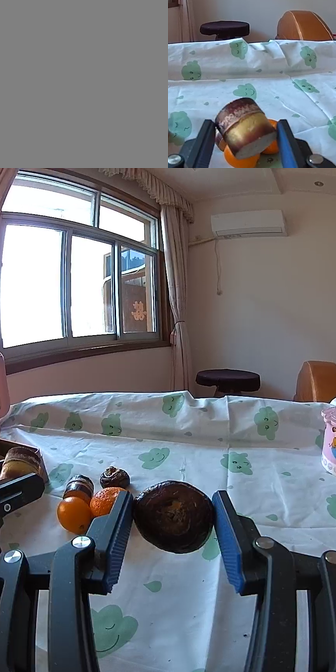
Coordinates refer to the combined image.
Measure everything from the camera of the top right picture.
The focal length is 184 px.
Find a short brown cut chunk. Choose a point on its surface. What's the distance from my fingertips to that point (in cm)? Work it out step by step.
Where the fingertips would meet: at (245, 125), depth ≈ 13.1 cm
Short brown cut chunk: at (246, 128), depth ≈ 10.5 cm
Forward = object depth − fingertip depth = 10.5 − 13.1 = -2.6 cm
Right of the fingertips ≈ 0.1 cm
Down from the fingertips ≈ -0.5 cm
Straight-line distance = √(forward² + right² + down²) = √((-2.6)² + 0.1² + (-0.5)²) = 2.6 cm
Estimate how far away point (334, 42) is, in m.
0.503
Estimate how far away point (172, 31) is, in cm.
209.4
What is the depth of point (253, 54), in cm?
42.3
